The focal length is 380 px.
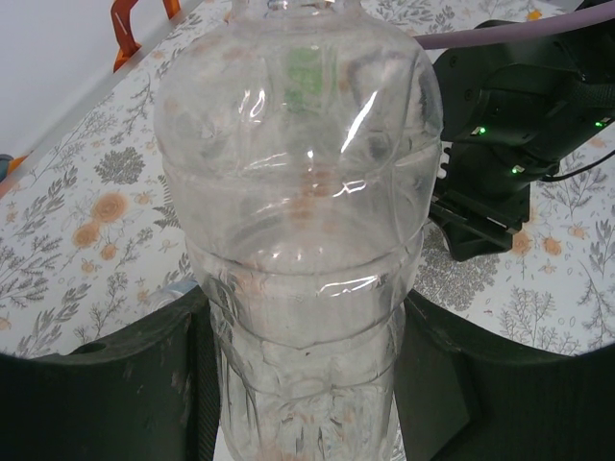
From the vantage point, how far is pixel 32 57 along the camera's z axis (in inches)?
18.29

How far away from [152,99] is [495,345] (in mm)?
552

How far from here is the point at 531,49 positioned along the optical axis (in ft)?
0.665

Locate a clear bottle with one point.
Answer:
(299, 192)

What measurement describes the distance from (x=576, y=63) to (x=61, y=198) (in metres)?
0.518

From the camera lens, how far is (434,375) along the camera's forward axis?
0.249 ft

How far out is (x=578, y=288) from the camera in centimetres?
40.0

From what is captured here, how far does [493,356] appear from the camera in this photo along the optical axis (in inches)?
2.61

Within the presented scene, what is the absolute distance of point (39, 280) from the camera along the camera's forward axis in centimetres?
41.7

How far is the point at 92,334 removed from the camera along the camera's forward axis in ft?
1.284

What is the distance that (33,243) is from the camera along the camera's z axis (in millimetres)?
436

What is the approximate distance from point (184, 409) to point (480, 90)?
0.706 ft

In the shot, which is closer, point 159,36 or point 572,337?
point 572,337

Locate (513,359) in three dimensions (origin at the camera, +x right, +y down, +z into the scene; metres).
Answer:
(0.036, 0.022, 0.063)

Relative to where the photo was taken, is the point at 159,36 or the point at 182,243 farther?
the point at 159,36

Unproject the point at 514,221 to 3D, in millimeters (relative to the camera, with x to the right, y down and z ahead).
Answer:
(178, -8, 316)

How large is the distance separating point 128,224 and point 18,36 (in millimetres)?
259

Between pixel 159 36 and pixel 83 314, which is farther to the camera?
pixel 159 36
